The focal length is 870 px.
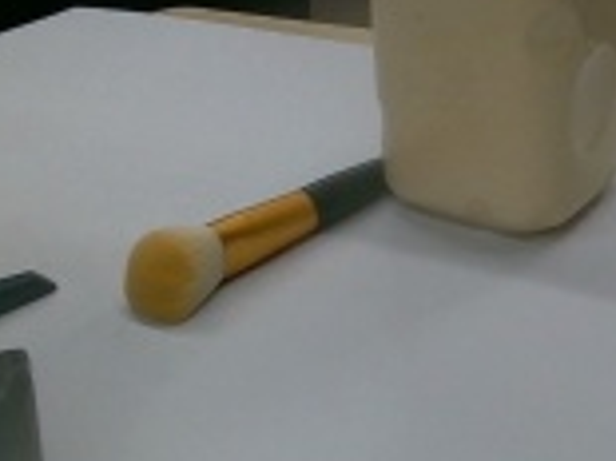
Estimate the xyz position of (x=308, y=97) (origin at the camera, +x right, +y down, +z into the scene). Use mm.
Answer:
(1, -72, 483)

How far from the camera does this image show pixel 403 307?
287 millimetres

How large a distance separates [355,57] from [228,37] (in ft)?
0.36

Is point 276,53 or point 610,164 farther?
point 276,53

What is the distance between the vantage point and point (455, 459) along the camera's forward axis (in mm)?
221

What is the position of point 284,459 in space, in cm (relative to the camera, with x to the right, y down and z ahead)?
(-0.6, 6.2, 22.9)

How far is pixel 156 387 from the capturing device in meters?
0.26

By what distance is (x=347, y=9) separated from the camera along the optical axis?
5.605 feet

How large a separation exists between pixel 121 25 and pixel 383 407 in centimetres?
48.5

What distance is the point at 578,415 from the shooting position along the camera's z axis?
0.753 feet

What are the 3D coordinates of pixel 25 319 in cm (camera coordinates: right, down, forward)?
(-9.7, 3.2, 30.7)

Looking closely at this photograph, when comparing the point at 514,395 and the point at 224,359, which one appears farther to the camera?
the point at 224,359

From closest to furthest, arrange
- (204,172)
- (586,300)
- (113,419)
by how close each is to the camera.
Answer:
(113,419) < (586,300) < (204,172)

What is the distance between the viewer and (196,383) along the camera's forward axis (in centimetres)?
26.3

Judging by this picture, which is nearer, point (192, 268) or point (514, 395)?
point (514, 395)

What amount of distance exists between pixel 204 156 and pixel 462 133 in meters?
0.15

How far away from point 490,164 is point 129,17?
0.44 metres

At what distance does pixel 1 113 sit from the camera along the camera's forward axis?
0.51 metres

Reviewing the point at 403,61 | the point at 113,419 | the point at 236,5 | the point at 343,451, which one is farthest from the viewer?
the point at 236,5

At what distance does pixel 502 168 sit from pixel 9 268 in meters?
0.19

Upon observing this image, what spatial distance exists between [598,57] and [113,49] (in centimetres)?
38.7

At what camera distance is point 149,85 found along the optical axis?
52.7 cm

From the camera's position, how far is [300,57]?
1.797 feet
